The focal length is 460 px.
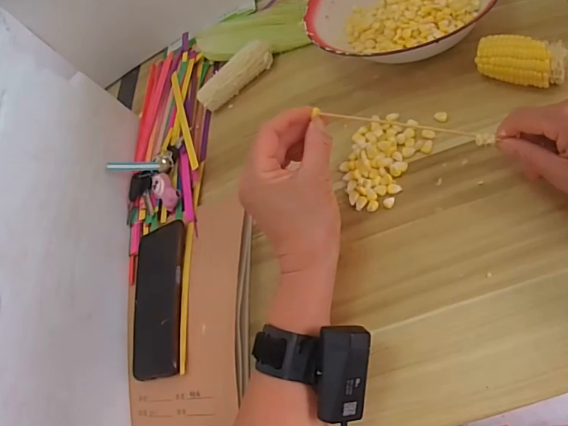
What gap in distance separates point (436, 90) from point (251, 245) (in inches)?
9.34

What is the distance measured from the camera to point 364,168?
0.42 metres

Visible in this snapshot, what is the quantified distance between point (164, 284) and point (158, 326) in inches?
1.72

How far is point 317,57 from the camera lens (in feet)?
1.76

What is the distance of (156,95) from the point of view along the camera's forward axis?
0.64 m

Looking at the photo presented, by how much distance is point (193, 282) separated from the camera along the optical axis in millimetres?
466

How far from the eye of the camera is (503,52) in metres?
0.37

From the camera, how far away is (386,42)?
46.6 centimetres

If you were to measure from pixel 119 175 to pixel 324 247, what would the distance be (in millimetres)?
343

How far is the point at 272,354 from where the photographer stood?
1.079ft

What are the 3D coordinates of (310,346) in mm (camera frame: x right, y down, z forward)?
(17, 96, 324)

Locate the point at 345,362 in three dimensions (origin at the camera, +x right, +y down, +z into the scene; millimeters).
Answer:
(40, 100, 297)

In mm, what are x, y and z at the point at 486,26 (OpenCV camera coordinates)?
(205, -217, 449)

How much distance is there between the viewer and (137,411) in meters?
0.46

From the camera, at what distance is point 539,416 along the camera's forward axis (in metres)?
0.83

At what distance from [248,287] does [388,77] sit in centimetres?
25.5

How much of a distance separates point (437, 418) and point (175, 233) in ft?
1.10
